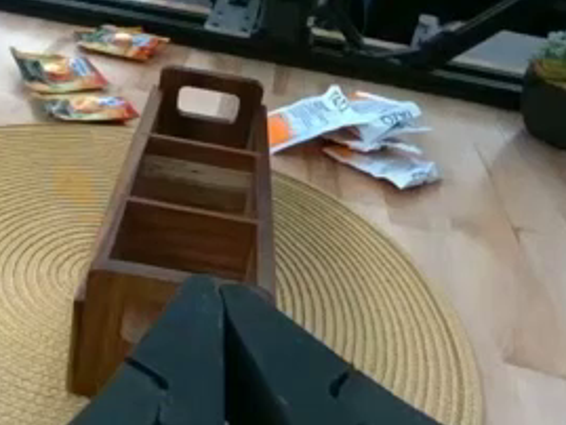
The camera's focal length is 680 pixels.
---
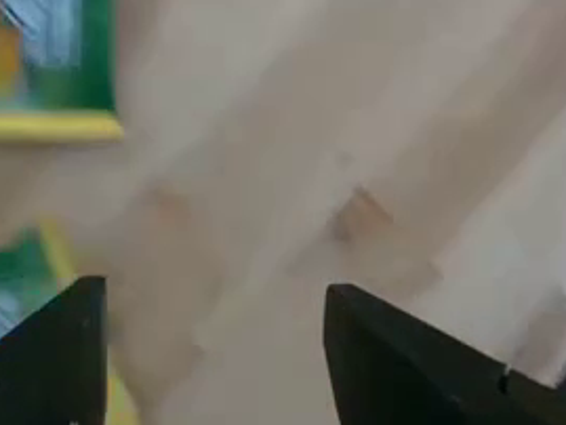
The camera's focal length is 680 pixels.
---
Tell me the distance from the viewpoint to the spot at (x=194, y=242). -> 18.7 cm
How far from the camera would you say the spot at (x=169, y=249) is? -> 18.4 cm
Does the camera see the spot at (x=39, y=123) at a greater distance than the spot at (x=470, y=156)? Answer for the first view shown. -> no
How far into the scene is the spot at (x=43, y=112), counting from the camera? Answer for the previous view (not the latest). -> 50.3 cm
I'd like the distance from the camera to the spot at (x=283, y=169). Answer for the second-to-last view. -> 51.4 cm
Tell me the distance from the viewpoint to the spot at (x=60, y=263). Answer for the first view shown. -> 34.5 cm
